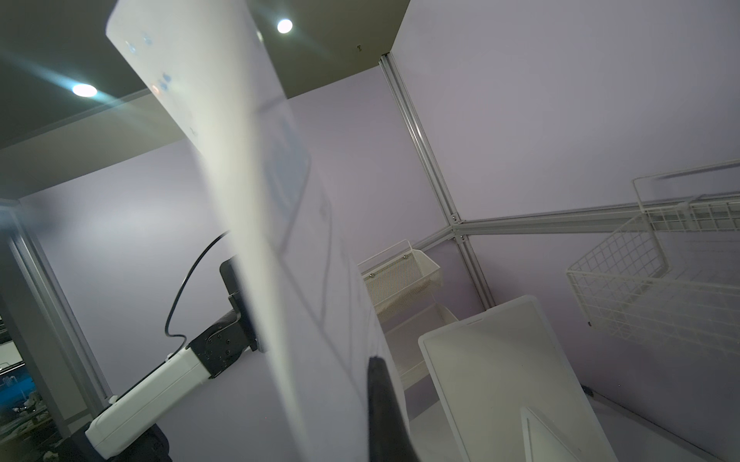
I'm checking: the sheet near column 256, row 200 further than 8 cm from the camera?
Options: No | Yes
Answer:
No
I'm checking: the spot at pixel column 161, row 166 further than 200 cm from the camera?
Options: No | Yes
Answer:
No
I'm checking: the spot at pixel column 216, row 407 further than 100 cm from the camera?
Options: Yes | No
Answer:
No
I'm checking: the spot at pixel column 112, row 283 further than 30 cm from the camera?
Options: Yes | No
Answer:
Yes
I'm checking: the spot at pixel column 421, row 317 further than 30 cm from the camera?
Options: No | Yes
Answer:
Yes
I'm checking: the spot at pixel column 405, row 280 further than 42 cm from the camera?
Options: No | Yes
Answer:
Yes
